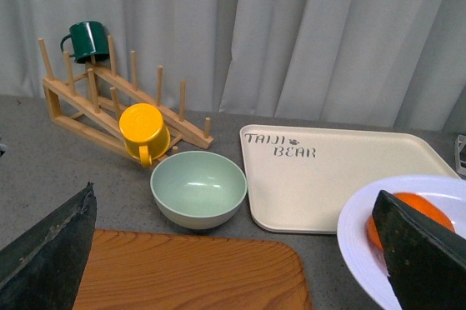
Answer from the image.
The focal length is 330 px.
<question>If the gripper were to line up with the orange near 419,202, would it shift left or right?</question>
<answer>right</answer>
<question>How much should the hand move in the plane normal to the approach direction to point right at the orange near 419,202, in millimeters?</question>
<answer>right by 260 mm, then down by 205 mm</answer>
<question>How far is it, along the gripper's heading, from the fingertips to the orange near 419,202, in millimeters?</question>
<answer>234 mm</answer>
